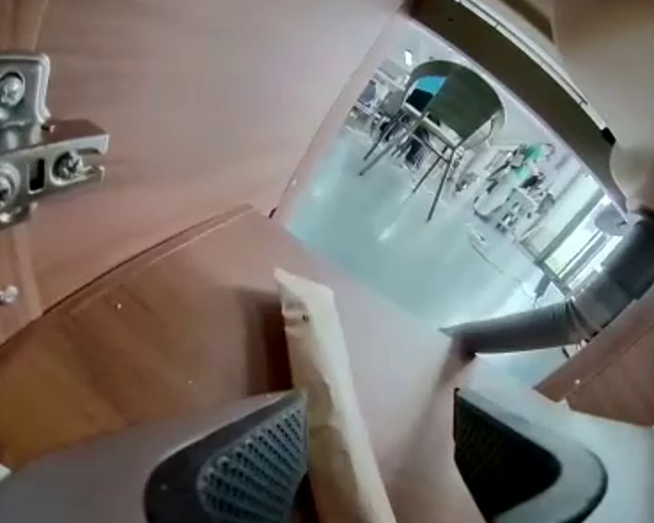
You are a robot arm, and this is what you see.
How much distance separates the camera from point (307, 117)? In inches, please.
9.6 in

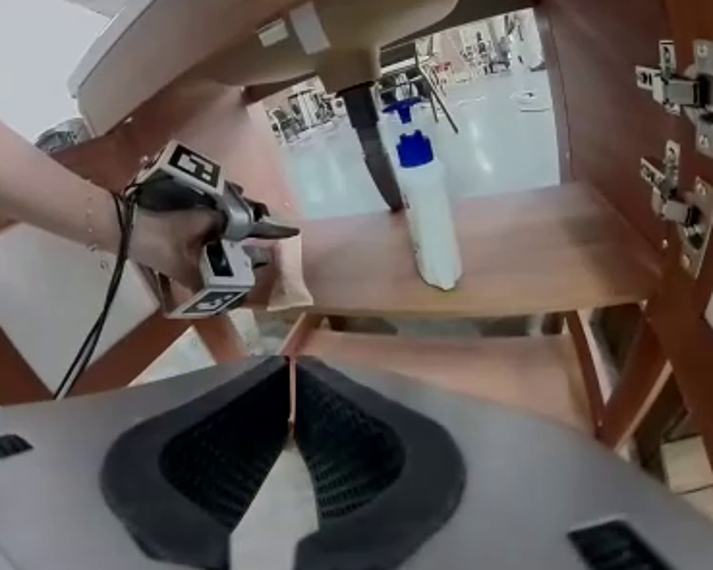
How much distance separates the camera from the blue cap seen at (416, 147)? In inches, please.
9.0 in

